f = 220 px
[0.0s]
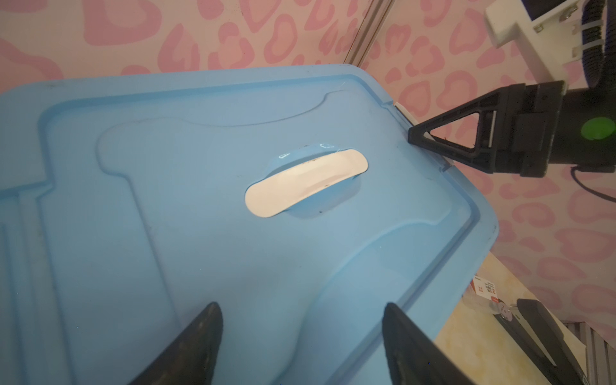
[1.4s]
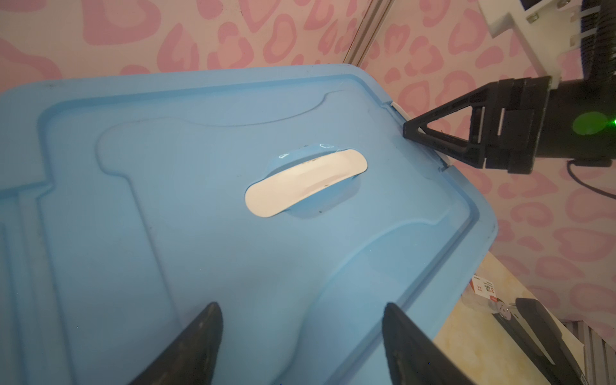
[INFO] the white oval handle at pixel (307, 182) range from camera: 15.3cm
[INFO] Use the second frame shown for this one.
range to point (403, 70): 49.0cm
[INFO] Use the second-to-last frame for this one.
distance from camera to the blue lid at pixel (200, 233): 11.4cm
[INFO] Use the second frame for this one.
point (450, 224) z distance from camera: 18.6cm
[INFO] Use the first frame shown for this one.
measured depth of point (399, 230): 16.2cm
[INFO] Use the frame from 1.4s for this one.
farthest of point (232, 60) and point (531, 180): point (531, 180)
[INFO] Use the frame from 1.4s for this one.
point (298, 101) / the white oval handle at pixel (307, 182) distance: 9.0cm
